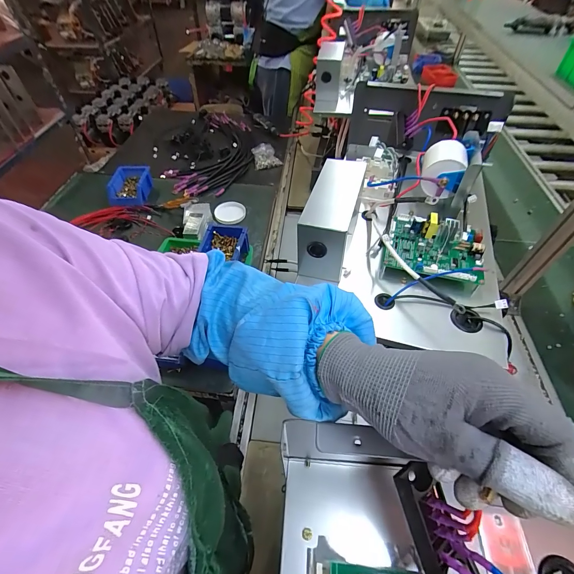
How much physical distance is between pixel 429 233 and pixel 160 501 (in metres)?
0.511

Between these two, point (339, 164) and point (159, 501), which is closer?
point (159, 501)

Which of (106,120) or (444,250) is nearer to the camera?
(444,250)

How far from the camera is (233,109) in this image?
214.6 centimetres

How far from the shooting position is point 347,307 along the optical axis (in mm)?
250

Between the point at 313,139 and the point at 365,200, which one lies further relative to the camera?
the point at 313,139

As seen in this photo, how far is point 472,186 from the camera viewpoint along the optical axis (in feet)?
1.752

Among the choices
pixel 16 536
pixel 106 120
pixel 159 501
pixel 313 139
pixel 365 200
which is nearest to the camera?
pixel 16 536

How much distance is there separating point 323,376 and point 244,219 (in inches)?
33.99

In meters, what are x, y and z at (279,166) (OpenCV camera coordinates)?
(-0.030, -0.483, 1.230)

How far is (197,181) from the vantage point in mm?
1128

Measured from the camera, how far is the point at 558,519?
0.454 ft

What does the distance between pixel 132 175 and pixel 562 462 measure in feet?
3.987

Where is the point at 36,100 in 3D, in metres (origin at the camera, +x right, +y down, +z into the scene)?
(-1.459, -1.091, 1.797)

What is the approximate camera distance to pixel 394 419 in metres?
0.173

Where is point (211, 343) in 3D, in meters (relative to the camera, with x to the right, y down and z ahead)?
(-0.070, 0.052, 0.288)

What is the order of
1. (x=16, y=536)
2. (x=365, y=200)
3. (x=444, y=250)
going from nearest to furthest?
(x=16, y=536) < (x=444, y=250) < (x=365, y=200)

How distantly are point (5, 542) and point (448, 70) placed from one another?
266.2 cm

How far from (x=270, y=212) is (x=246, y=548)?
2.780 ft

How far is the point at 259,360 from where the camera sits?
22.2 centimetres

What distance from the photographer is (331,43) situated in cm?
108.4

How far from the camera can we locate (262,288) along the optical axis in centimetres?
29.4

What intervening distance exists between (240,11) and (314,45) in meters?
1.067
